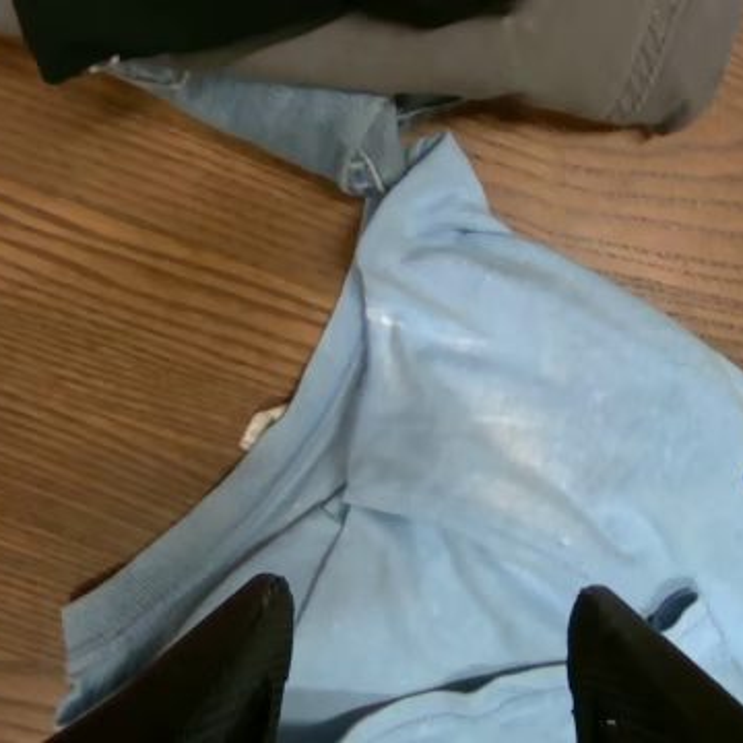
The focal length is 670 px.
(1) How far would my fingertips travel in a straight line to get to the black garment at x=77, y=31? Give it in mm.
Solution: 160
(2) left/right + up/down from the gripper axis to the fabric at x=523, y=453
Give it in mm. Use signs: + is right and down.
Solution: [31, 59]
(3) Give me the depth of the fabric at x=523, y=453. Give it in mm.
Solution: 239
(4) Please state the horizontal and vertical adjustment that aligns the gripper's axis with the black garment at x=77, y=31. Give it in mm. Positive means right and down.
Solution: [-87, -76]
